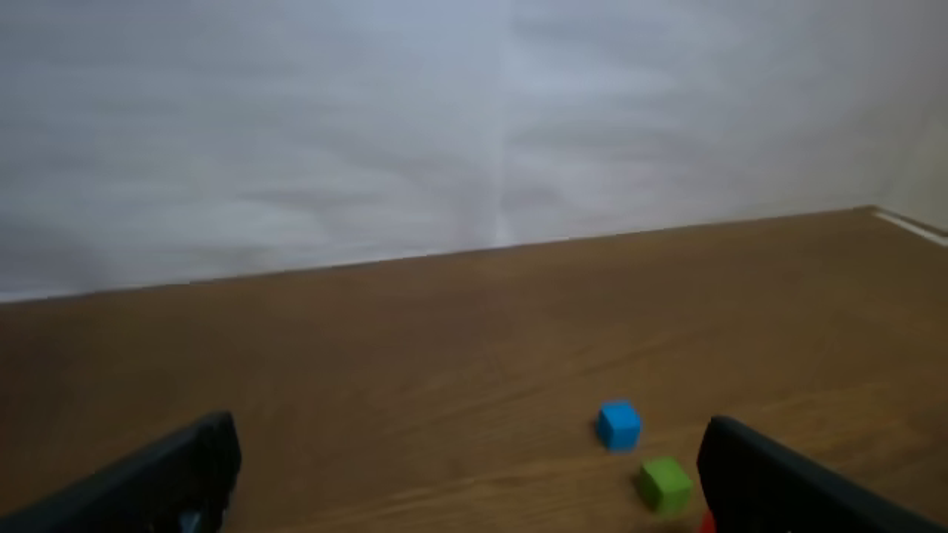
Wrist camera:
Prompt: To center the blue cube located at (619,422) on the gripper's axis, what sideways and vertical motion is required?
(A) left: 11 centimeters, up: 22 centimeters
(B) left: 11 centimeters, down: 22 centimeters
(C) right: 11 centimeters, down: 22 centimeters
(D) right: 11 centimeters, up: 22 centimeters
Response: (C)

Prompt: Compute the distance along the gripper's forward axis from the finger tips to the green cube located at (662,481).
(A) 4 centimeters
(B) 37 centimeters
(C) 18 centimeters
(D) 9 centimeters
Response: (C)

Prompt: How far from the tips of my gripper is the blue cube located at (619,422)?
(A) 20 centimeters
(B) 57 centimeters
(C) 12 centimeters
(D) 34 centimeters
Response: (D)

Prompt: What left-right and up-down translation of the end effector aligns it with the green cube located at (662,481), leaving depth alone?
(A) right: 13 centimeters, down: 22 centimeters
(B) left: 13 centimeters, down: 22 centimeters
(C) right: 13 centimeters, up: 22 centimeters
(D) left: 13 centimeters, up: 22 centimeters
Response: (A)

